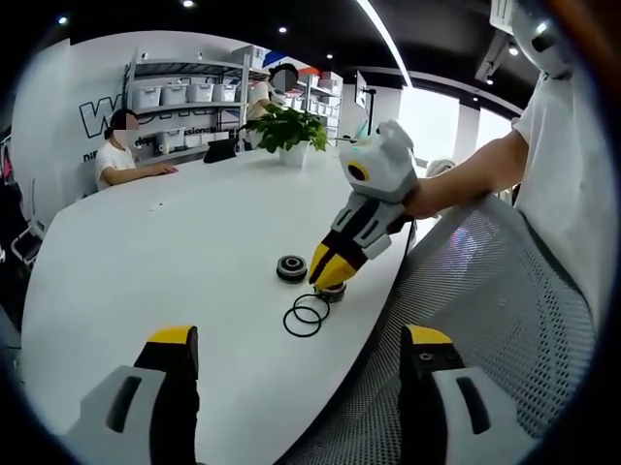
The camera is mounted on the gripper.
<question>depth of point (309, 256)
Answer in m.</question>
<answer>0.338</answer>
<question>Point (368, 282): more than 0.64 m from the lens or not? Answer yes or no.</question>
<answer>no</answer>
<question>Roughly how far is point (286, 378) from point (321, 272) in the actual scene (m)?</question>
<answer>0.127</answer>
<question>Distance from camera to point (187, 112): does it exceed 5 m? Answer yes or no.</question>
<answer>no</answer>
